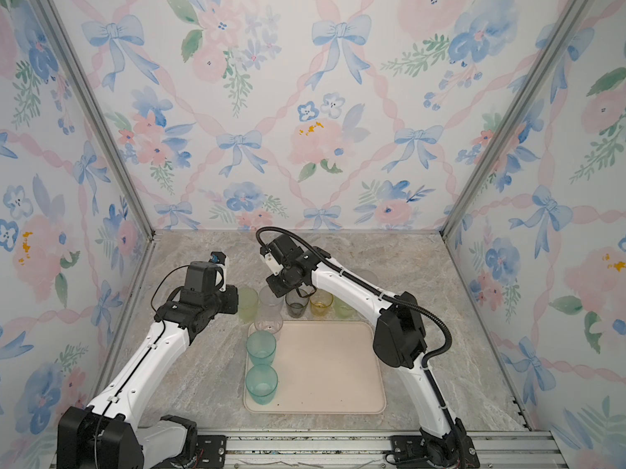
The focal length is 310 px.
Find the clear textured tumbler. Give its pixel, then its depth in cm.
(271, 320), 95.6 cm
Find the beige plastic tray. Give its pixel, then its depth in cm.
(334, 368), 89.0 cm
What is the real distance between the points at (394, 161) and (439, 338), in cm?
59.7
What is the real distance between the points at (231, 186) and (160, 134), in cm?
28.2
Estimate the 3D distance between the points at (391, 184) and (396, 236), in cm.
22.3
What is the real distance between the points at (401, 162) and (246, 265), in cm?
64.6
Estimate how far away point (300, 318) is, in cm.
100.0
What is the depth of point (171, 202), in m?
1.176
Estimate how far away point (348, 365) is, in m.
0.893
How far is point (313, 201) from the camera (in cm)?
118.7
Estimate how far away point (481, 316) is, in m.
1.070
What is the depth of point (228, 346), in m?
0.938
